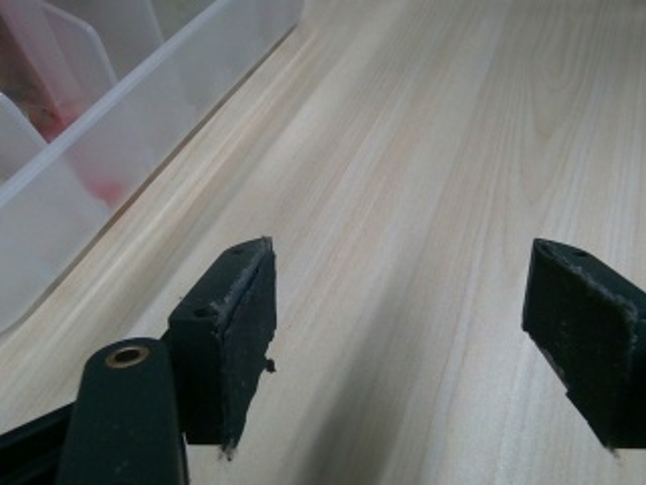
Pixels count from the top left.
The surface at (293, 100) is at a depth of 20.5 cm.
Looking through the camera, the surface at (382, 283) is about 16.1 cm away.
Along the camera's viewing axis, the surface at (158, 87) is 14.6 cm out.
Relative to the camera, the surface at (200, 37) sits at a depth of 15.2 cm.
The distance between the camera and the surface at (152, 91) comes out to 14.4 cm.
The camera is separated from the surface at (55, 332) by 14.7 cm.
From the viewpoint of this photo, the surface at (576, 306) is 7.9 cm away.
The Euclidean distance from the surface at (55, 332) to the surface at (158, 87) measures 8.5 cm.
